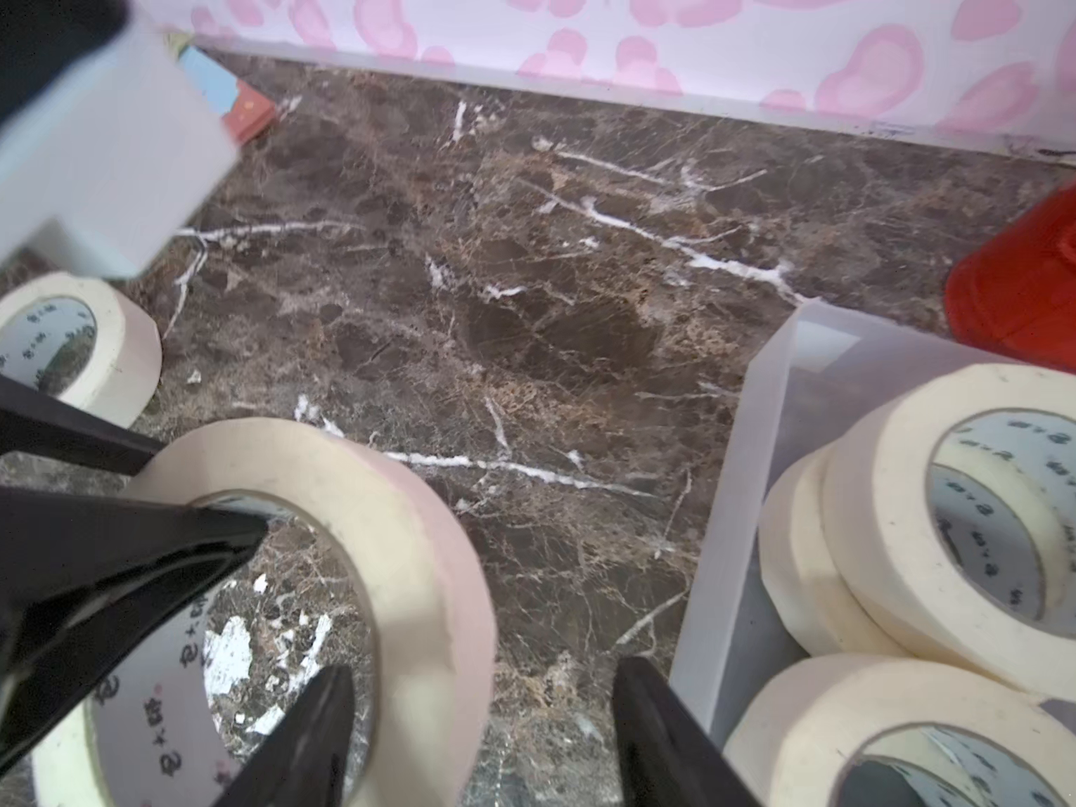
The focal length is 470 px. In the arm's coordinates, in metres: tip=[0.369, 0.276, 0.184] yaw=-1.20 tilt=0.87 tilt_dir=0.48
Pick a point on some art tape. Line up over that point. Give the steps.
Art tape: at (939, 564)
Spot straight below the gripper: (477, 691)
Error right in the image ~ 0.160 m
Error up in the image ~ 0.034 m
Image right, in the arm's axes = (cos(yaw), sin(yaw)) = (cos(-1.20), sin(-1.20)) = (0.362, -0.932)
Image up, in the arm's axes = (-sin(yaw), cos(yaw)) = (0.932, 0.362)
Move = error right * image right + error up * image up = 0.160 * (0.362, -0.932) + 0.034 * (0.932, 0.362) = (0.090, -0.137) m
Goal = tip + move = (0.369, 0.276) + (0.090, -0.137) = (0.459, 0.139) m
Distance to move = sqrt(0.090**2 + (-0.137)**2) = 0.164 m
Lined up before the move (within 0.02 m)? 0.164 >= 0.02, so no
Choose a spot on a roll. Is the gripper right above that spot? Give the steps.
Roll: at (62, 311)
Spot straight below the gripper: (477, 691)
Error right in the image ~ -0.313 m
Error up in the image ~ 0.205 m
Image right, in the arm's axes = (cos(yaw), sin(yaw)) = (cos(-1.20), sin(-1.20)) = (0.362, -0.932)
Image up, in the arm's axes = (-sin(yaw), cos(yaw)) = (0.932, 0.362)
Move = error right * image right + error up * image up = -0.313 * (0.362, -0.932) + 0.205 * (0.932, 0.362) = (0.078, 0.366) m
Goal = tip + move = (0.369, 0.276) + (0.078, 0.366) = (0.447, 0.642) m
Distance to move = sqrt(0.078**2 + 0.366**2) = 0.374 m
Lined up (within 0.02 m)? 0.374 >= 0.02, so no
